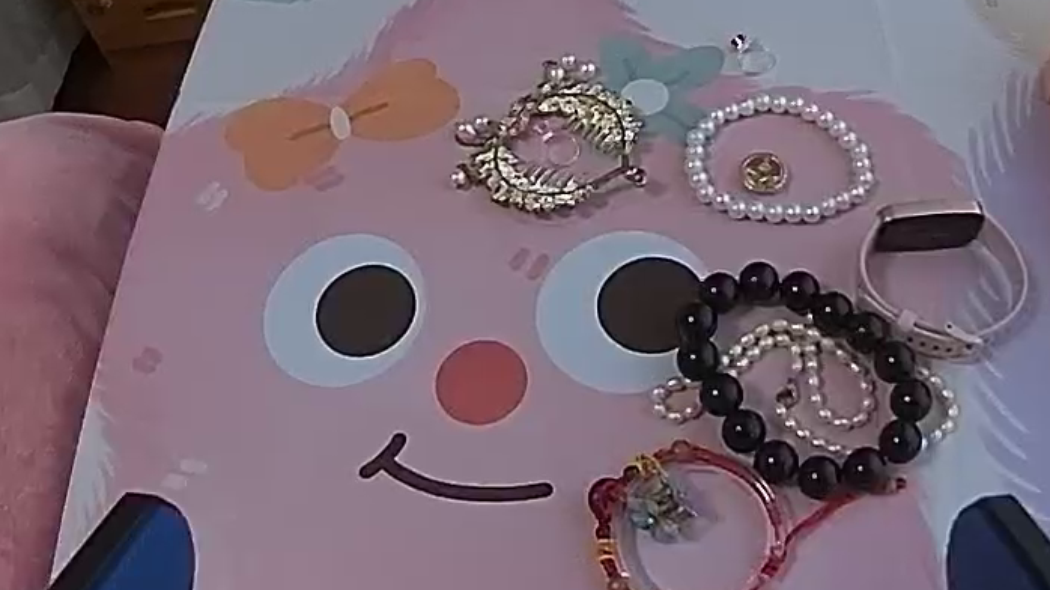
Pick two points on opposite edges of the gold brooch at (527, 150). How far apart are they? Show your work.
Physical span: about 8.5 cm
Edges: (455, 179), (637, 107)
Span in pixels = sqrt((637 - 455)^2 + (179 - 107)^2) = 196 px
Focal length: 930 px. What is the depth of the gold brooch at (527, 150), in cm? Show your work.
Distance from the camera = focal length * physical span / span in pixels = 930 * 8.5 / 196 = 40.3 cm
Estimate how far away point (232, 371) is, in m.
0.355
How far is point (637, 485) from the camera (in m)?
0.310
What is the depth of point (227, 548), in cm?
31.2
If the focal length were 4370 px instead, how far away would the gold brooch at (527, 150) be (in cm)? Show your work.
Distance from the camera = focal length * physical span / span in pixels = 4370 * 8.5 / 196 = 189.5 cm
